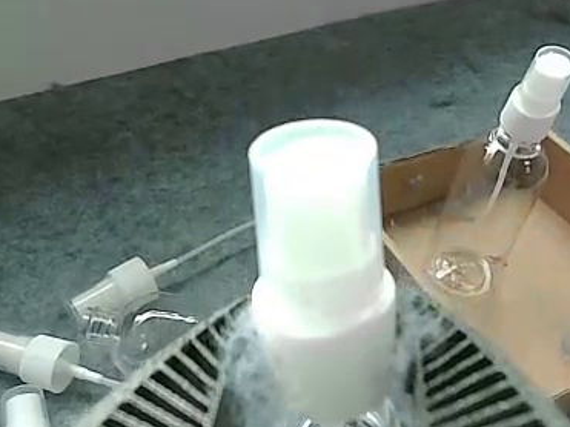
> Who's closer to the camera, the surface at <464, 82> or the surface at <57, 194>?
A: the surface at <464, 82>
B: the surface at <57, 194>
B
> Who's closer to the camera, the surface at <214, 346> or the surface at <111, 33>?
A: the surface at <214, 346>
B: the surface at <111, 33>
A
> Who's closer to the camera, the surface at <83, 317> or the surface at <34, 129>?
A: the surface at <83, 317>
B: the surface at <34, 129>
A
